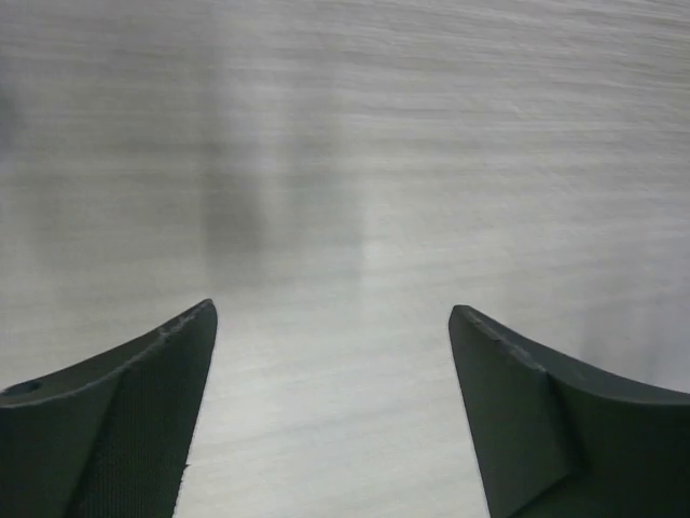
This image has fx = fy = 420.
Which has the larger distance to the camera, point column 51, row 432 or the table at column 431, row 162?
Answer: the table at column 431, row 162
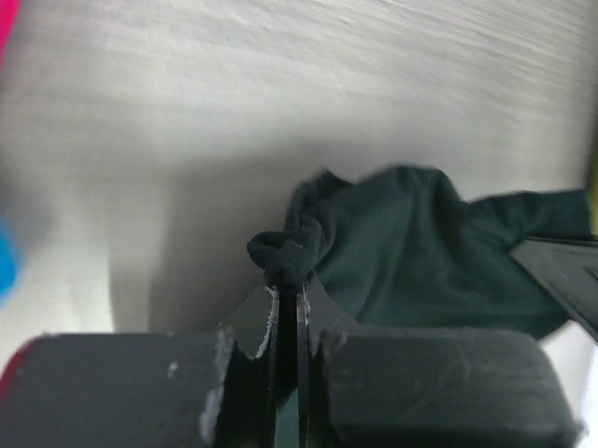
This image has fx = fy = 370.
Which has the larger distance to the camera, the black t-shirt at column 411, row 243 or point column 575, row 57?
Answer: point column 575, row 57
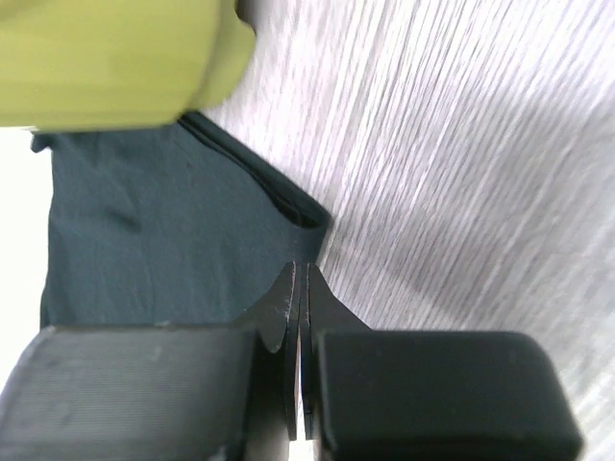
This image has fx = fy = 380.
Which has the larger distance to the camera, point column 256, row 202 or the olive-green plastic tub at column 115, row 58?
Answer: point column 256, row 202
